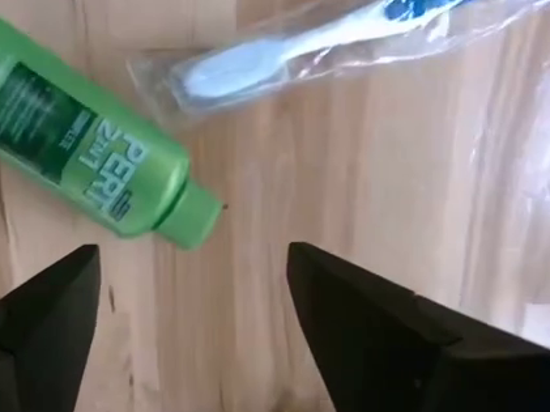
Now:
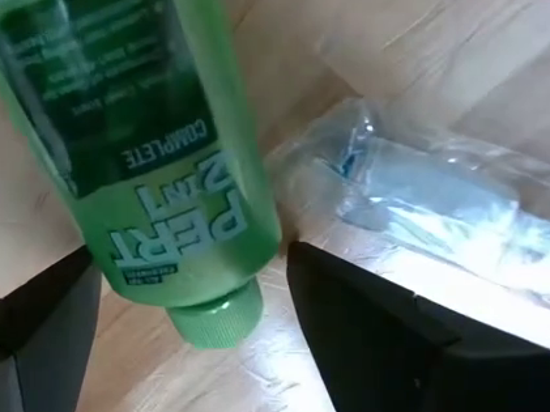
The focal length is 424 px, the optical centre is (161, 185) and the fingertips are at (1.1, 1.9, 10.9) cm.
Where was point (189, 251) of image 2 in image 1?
[127, 178]
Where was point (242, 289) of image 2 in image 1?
[187, 179]
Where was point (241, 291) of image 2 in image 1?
[186, 180]
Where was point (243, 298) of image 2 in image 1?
[191, 182]
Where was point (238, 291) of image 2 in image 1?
[185, 181]
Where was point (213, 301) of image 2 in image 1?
[176, 199]
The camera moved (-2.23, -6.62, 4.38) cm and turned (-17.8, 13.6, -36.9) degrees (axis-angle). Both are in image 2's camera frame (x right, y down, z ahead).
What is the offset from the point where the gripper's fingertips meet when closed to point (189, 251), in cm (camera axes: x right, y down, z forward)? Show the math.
Match in image 1: (127, 178)
Lens distortion: small
With the camera's turn undone = (127, 178) rotated by (17.8, -13.6, 36.9) degrees = (80, -9)
Shift in y = -9 - 251 = -260 px
Pixels from centre = -9 - 185 = -194 px
Depth = (focal length × move down - pixels from centre × move ahead) / shift = (424 × (-6.62) - (-194) × 4.38) / (-260) = (-2806.88 - (-849.72)) / (-260) = -1957.16 / (-260) = 7.5 cm
Right of the camera = (x - centre x) × depth / focal length = (189 - 161) × 7.5 / 424 = 0.5 cm
Down from the camera = (y - centre y) × depth / focal length = (251 - 185) × 7.5 / 424 = 1.2 cm
From the fingertips = (right, down, depth) - fingertips = (0.5, 1.2, 7.5) - (1.1, 1.9, 10.9) = (-0.6, -0.7, -3.4) cm
Between the fingers? no
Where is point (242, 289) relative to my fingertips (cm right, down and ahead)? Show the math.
Match in image 1: (187, 179)
Lens distortion: small
With the camera's turn undone = (187, 179) rotated by (17.8, -13.6, 36.9) degrees = (132, 36)
Shift in y = 36 - 289 = -253 px
Pixels from centre = 36 - 185 = -149 px
Depth = (focal length × move down - pixels from centre × move ahead) / shift = (424 × (-6.62) - (-149) × 4.38) / (-253) = (-2806.88 - (-652.62)) / (-253) = -2154.26 / (-253) = 8.5 cm
Right of the camera = (x - centre x) × depth / focal length = (242 - 161) × 8.5 / 424 = 1.6 cm
Down from the camera = (y - centre y) × depth / focal length = (289 - 185) × 8.5 / 424 = 2.1 cm
From the fingertips = (right, down, depth) - fingertips = (1.6, 2.1, 8.5) - (1.1, 1.9, 10.9) = (0.5, 0.2, -2.4) cm
Between the fingers? yes
